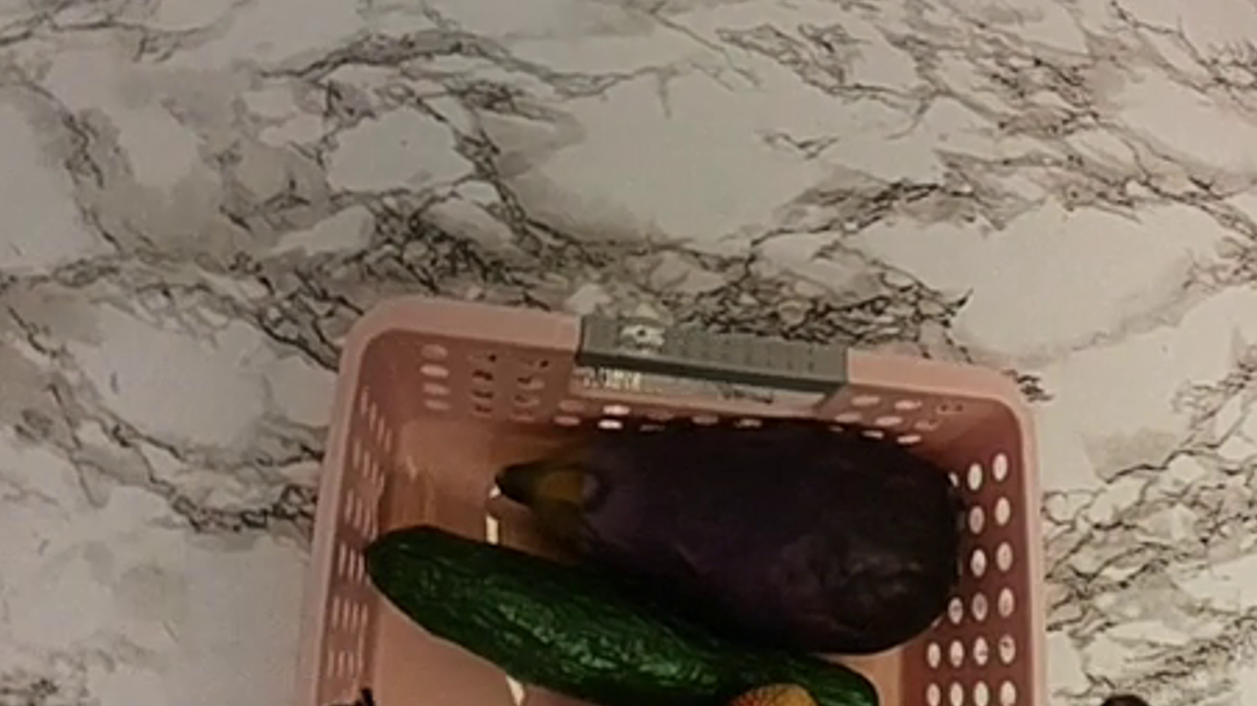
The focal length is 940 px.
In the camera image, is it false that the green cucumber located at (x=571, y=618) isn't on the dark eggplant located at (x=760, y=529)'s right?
No
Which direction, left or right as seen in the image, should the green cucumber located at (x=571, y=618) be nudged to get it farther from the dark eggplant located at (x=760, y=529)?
Left
